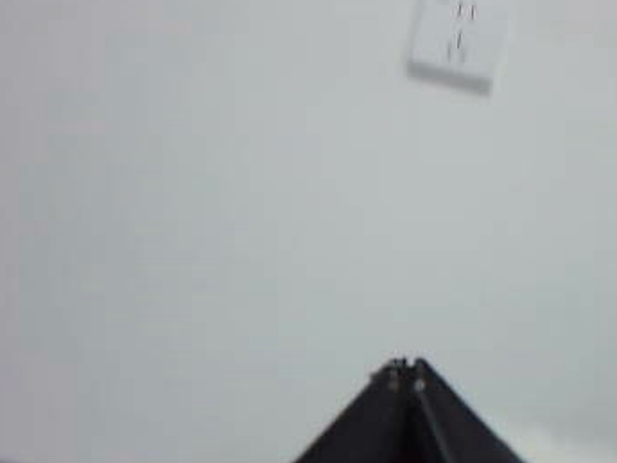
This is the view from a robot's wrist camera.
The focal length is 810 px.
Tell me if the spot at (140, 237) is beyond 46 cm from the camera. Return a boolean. True
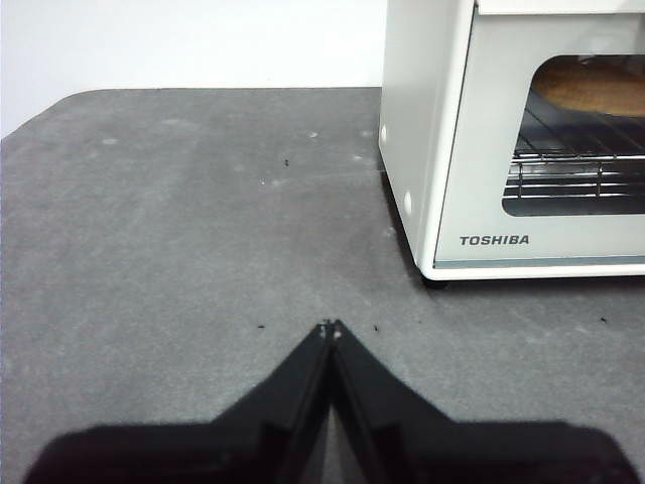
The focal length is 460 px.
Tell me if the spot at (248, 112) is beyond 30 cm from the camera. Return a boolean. True
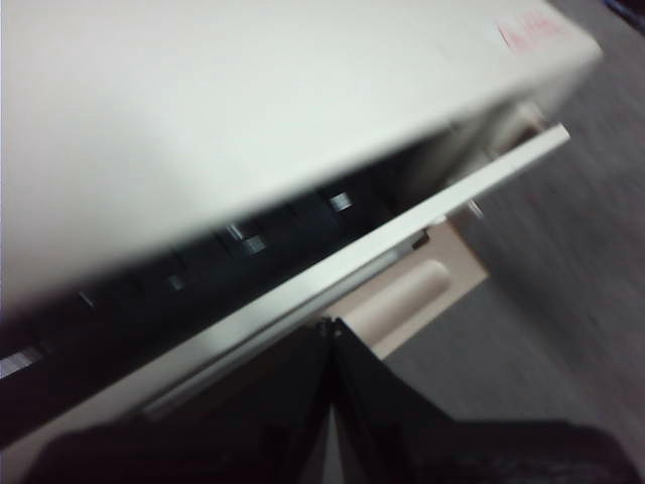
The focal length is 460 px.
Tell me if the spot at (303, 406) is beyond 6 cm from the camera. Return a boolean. True
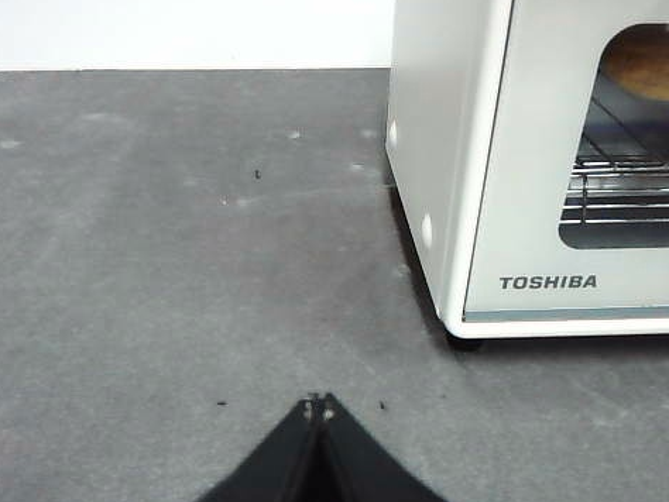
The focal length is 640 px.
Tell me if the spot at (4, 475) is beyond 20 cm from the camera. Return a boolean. True
